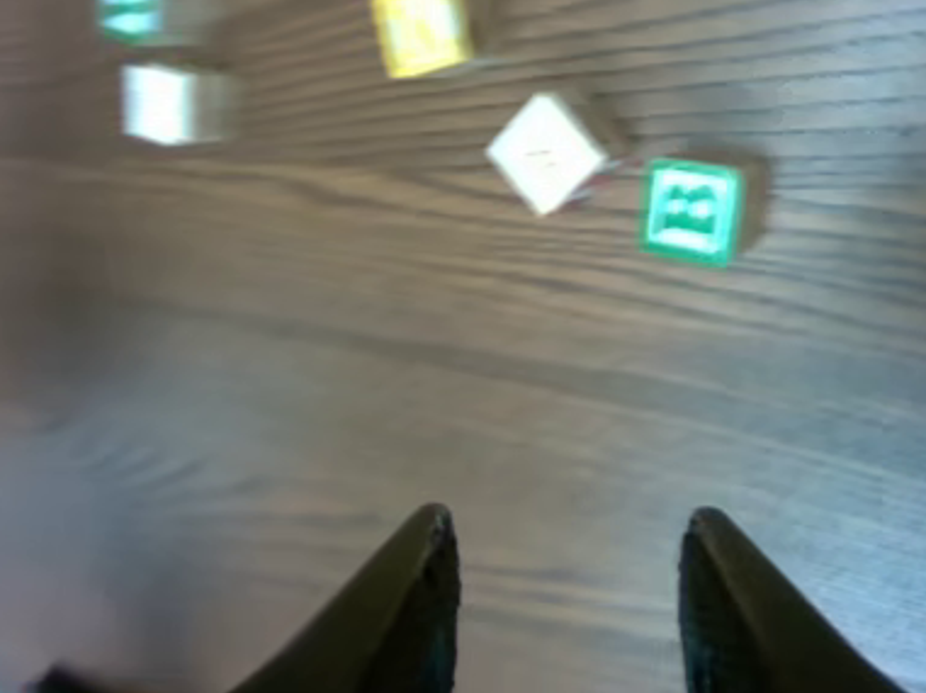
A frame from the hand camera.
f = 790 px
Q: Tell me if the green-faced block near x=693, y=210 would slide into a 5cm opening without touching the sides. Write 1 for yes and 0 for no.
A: 1
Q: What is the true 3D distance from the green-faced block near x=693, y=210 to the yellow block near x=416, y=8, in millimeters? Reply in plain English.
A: The straight-line distance between the green-faced block near x=693, y=210 and the yellow block near x=416, y=8 is 117mm.
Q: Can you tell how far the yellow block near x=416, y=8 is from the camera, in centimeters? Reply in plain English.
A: From the lens, the yellow block near x=416, y=8 is about 26.6cm away.
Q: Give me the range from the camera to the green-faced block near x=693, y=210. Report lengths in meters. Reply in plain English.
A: The z-distance from the camera to the green-faced block near x=693, y=210 is 0.238m.
